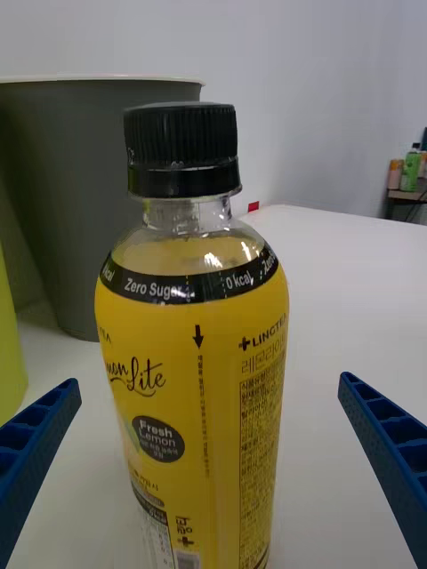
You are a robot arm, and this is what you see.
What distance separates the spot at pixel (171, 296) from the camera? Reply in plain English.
Looking through the camera, the spot at pixel (171, 296) is about 8.9 centimetres away.

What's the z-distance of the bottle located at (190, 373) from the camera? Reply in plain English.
From where the picture was taken, the bottle located at (190, 373) is about 9.3 centimetres away.

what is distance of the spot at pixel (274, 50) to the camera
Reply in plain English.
The camera is separated from the spot at pixel (274, 50) by 67.1 centimetres.

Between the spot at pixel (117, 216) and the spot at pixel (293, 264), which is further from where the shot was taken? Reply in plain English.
In this photo, of the spot at pixel (293, 264) and the spot at pixel (117, 216), the more distant one is the spot at pixel (293, 264).

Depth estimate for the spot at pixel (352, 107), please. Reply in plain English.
The camera depth at the spot at pixel (352, 107) is 102.5 centimetres.

